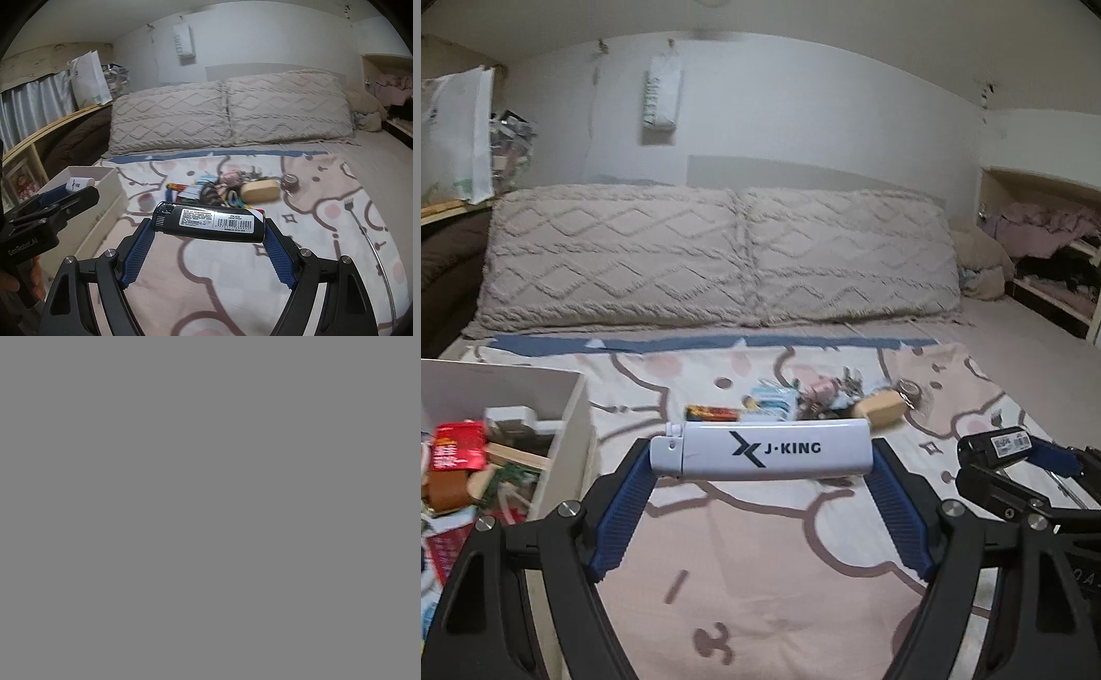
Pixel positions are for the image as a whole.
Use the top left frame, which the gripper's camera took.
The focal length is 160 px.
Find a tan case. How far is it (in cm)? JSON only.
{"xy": [260, 190], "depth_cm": 31.8}
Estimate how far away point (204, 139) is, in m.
0.67
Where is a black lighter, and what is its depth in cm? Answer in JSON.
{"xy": [209, 222], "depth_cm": 10.3}
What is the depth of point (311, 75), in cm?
56.4
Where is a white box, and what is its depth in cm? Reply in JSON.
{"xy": [108, 181], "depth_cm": 32.7}
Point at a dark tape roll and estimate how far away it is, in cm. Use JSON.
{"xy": [290, 181], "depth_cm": 33.6}
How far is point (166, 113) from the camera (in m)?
0.70
